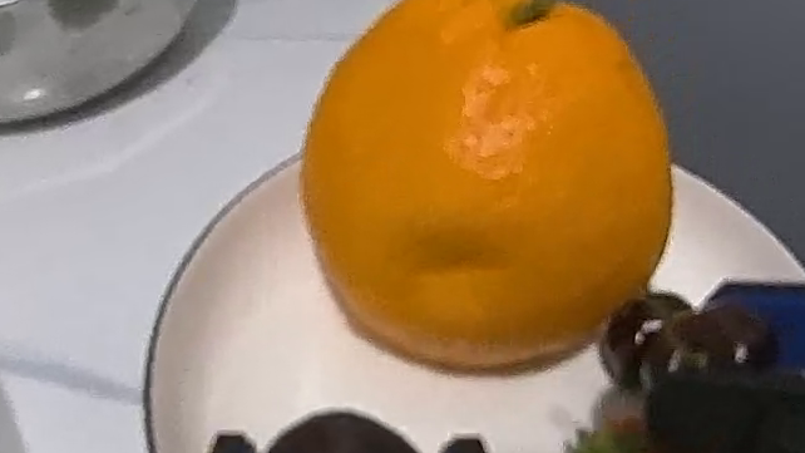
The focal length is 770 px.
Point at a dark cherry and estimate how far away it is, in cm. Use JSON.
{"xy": [630, 328], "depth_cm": 19.0}
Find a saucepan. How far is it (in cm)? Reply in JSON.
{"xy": [16, 5], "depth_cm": 23.8}
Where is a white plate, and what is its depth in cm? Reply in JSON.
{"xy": [253, 345], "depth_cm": 20.2}
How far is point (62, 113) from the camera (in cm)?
29.9
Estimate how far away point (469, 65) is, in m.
0.153
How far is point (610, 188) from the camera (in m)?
0.154
